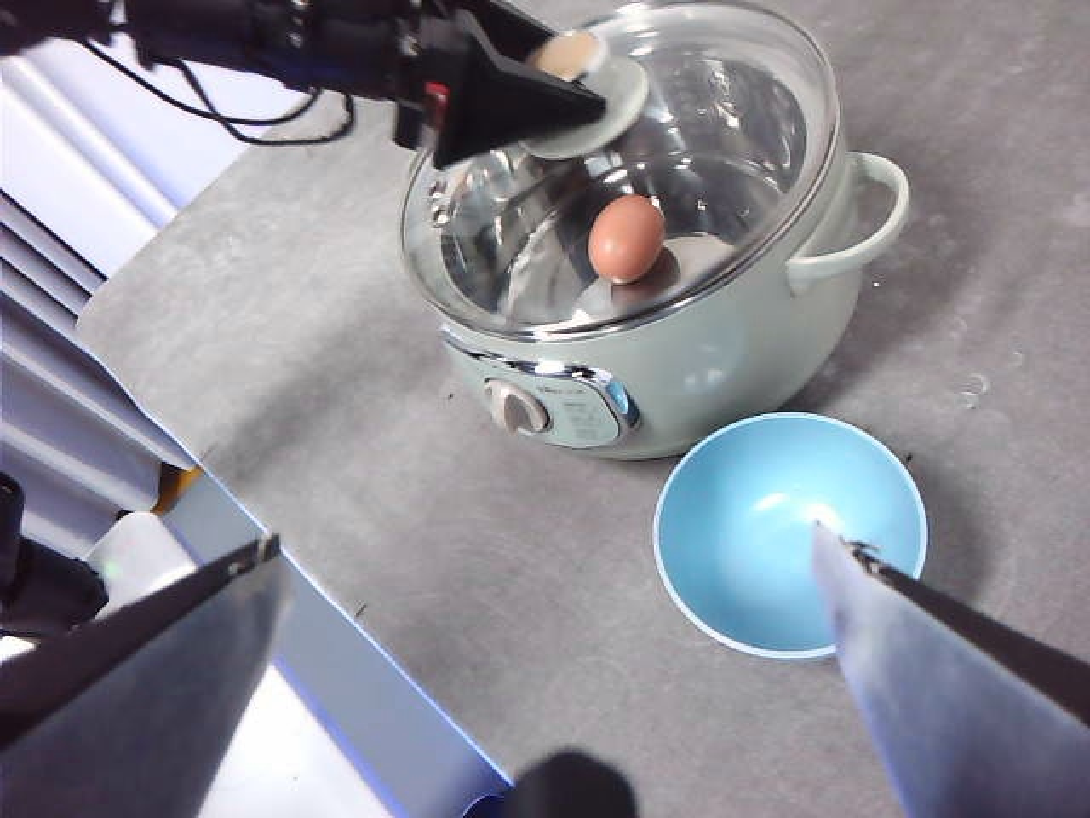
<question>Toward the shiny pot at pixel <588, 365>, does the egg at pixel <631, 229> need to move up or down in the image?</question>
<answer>down</answer>
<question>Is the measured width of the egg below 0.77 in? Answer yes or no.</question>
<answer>no</answer>
